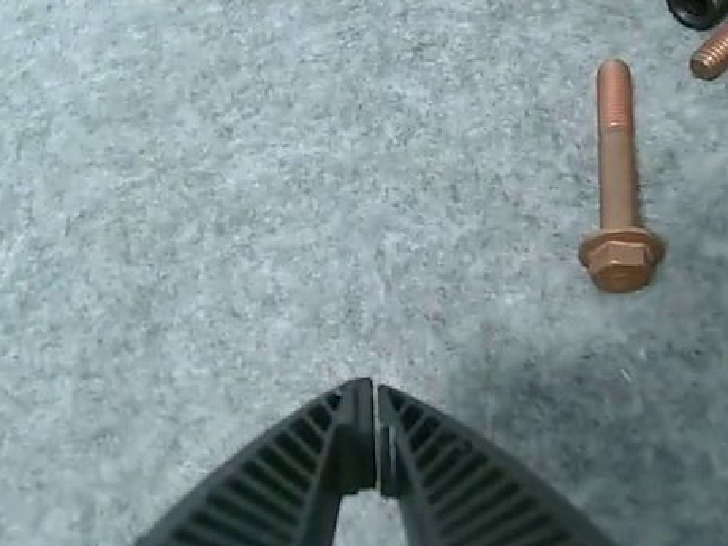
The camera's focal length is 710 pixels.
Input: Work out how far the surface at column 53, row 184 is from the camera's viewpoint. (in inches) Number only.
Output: 10.2
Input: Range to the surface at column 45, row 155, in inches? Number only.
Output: 10.5
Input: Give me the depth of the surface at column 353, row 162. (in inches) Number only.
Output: 8.9
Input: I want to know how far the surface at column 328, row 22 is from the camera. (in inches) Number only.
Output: 10.2
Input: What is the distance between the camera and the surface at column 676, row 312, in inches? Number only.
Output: 6.9
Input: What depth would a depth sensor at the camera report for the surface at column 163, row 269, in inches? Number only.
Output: 8.9
